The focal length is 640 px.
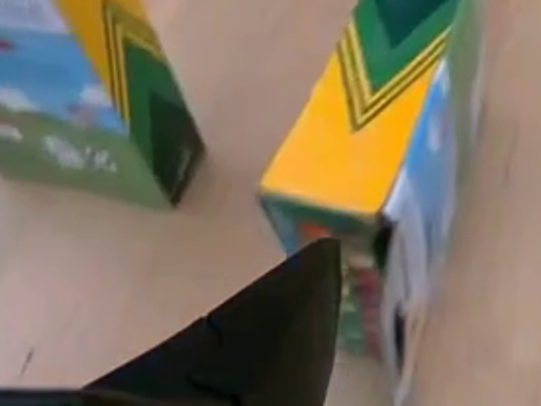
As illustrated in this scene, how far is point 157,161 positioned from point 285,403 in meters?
0.142

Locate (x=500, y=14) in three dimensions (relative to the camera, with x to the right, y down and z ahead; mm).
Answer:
(95, -78, 247)

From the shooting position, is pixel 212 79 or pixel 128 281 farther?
pixel 212 79

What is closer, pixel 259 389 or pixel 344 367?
pixel 259 389

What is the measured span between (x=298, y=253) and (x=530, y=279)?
4.25 inches

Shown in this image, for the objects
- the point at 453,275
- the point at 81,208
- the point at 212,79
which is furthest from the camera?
the point at 212,79

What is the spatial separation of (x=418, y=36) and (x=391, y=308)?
0.204 feet

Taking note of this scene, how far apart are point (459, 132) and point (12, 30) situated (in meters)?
0.119

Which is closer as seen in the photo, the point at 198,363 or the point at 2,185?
the point at 198,363

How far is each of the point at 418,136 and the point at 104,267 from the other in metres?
0.123

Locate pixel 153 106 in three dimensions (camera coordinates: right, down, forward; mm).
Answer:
(-34, -29, 199)

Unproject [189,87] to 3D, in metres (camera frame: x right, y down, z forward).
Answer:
(-0.031, -0.046, 0.257)

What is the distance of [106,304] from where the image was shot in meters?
0.207

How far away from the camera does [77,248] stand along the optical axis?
22.2cm

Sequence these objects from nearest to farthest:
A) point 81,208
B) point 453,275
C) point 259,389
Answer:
point 259,389 < point 453,275 < point 81,208

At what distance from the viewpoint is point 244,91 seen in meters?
0.250

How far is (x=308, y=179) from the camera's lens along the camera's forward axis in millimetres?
124

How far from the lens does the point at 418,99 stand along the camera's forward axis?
0.129 m

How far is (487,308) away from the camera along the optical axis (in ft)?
0.580

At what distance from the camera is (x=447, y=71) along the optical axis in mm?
144

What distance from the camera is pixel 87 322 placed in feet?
0.670

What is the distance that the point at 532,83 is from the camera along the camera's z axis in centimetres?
22.2

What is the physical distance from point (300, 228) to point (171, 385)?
0.225 feet
